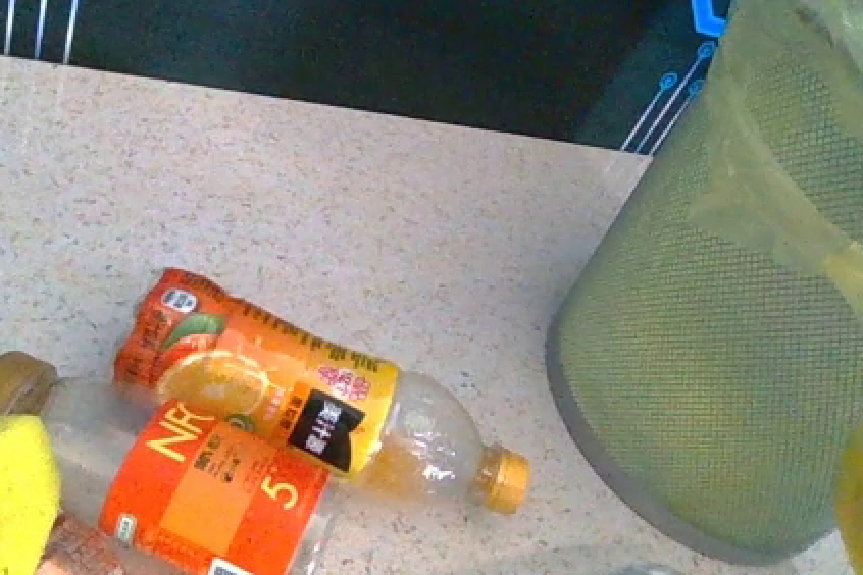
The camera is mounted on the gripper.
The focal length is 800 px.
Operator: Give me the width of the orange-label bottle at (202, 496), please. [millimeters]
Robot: approximately 75 millimeters
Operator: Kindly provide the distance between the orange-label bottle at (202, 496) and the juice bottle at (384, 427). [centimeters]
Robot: approximately 8.9 centimeters
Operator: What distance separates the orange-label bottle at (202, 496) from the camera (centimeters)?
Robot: approximately 30.6 centimeters
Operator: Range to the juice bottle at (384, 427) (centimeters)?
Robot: approximately 36.3 centimeters
